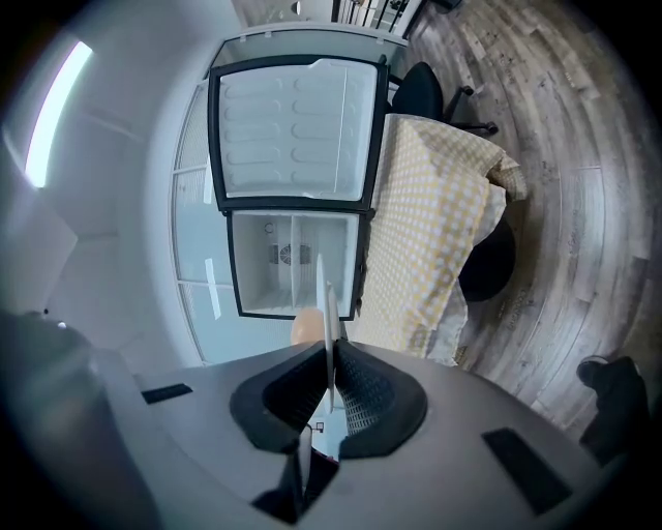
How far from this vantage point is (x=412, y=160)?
0.823ft

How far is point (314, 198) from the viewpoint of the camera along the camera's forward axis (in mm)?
398

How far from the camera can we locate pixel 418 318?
9.65 inches

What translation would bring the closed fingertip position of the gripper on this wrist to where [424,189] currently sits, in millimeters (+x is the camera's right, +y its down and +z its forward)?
(163, -180, 119)

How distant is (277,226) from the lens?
0.672m

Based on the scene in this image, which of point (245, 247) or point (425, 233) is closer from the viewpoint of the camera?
point (425, 233)

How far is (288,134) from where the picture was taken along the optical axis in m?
0.310

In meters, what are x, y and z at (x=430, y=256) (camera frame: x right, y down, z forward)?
(0.156, -0.015, 0.223)

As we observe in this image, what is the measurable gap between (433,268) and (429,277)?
17mm

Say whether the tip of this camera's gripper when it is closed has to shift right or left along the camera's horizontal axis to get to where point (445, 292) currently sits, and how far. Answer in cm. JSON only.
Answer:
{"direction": "right", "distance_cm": 19.3}

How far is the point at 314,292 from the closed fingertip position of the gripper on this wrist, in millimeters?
651

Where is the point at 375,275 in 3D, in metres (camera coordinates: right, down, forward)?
(0.131, 0.030, 0.452)

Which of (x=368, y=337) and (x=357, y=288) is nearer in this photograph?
(x=368, y=337)

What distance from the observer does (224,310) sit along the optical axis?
1335 millimetres

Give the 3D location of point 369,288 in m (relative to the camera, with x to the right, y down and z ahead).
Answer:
(0.125, 0.075, 0.502)

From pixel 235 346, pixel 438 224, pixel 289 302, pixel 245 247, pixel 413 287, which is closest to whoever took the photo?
pixel 438 224

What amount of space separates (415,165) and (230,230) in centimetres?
55.0

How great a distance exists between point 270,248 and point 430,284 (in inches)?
25.92

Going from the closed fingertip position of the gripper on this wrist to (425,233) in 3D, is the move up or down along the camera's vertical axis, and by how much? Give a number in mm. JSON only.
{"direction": "up", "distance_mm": 106}

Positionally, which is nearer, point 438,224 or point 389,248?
point 438,224

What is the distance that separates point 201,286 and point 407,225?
1.756 m

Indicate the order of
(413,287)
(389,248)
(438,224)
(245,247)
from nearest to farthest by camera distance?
1. (438,224)
2. (413,287)
3. (389,248)
4. (245,247)

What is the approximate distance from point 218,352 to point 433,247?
7.145 feet

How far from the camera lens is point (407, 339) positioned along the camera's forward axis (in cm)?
26.5

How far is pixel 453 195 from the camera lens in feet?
0.623

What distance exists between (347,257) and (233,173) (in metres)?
0.475

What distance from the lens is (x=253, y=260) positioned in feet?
2.032
